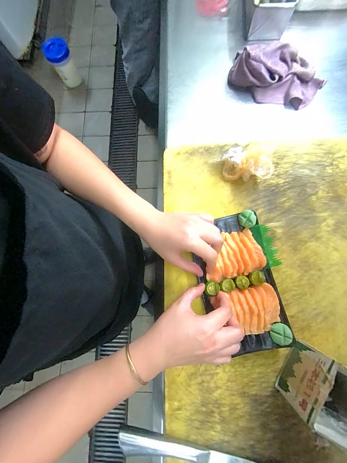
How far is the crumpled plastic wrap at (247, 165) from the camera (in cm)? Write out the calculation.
Edges: (222, 166), (274, 166)
True size ≈ 9.4 cm
Size in the image = 274 - 222 = 52 px
Focal length ≈ 190 px
Distance = focal length * true size / size in the image = 190 * 9.4 / 52 = 34.3 cm
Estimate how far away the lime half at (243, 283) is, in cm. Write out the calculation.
Edges: (234, 282), (249, 282)
True size ≈ 2.5 cm
Size in the image = 249 - 234 = 15 px
Distance = focal length * true size / size in the image = 190 * 2.5 / 15 = 31.7 cm
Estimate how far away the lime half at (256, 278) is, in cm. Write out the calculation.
Edges: (248, 278), (264, 278)
True size ≈ 2.6 cm
Size in the image = 264 - 248 = 16 px
Distance = focal length * true size / size in the image = 190 * 2.6 / 16 = 30.9 cm
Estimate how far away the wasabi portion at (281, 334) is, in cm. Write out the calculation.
Edges: (281, 322), (281, 347)
True size ≈ 3.6 cm
Size in the image = 347 - 322 = 25 px
Distance = focal length * true size / size in the image = 190 * 3.6 / 25 = 27.4 cm
